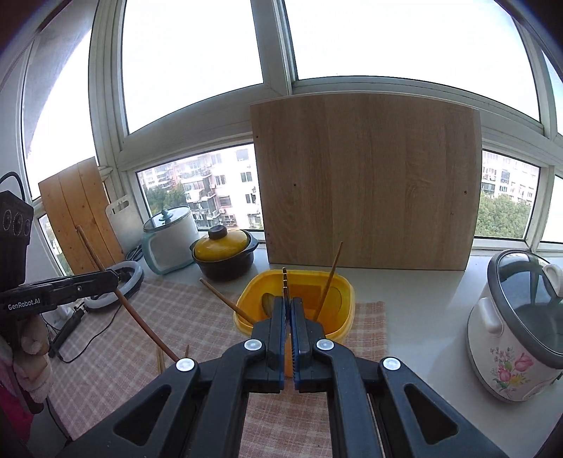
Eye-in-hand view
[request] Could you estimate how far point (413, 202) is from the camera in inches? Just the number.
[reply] 16.3
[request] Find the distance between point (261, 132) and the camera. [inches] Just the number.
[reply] 17.7
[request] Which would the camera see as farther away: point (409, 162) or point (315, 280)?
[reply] point (409, 162)
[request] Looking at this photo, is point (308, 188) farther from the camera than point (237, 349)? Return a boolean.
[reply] True
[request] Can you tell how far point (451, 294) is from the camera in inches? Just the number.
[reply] 14.9
